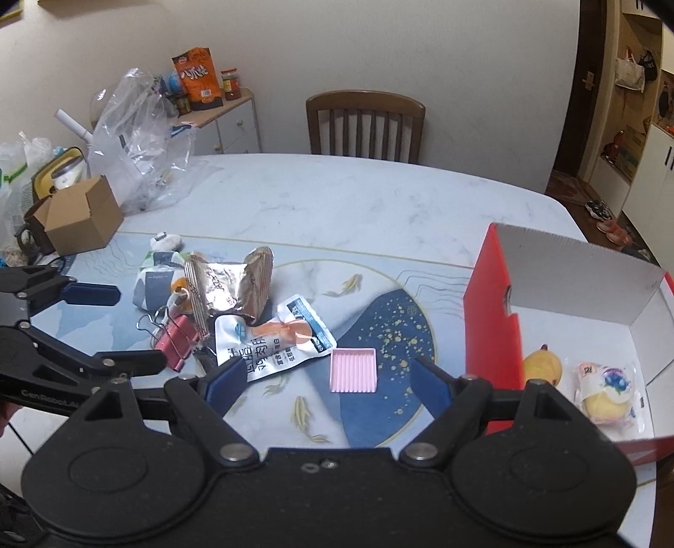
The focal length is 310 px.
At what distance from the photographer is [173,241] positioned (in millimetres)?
411

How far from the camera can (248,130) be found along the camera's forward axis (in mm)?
1147

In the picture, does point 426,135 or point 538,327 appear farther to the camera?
point 426,135

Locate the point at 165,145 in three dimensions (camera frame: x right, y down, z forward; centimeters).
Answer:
(-39.6, -34.3, 61.9)

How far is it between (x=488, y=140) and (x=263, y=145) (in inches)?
37.66

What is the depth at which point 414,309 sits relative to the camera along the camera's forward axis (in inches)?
13.35

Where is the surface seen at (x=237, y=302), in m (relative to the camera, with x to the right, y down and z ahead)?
(-0.092, 0.014, 0.301)

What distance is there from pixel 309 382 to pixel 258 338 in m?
0.064

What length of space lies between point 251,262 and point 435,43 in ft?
3.535

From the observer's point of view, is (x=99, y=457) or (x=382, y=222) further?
(x=382, y=222)

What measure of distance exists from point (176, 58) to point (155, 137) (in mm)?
597

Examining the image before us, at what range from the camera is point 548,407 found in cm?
7.0

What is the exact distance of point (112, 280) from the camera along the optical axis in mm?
390

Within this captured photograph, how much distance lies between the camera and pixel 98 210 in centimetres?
42.4

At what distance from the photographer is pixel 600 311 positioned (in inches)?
11.52

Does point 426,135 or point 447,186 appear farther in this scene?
point 426,135

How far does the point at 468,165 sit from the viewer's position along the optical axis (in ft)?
3.702

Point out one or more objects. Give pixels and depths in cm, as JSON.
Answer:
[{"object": "red cardboard box", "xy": [491, 304], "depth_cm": 24.1}, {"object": "blue patterned mat", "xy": [392, 333], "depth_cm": 31.8}]
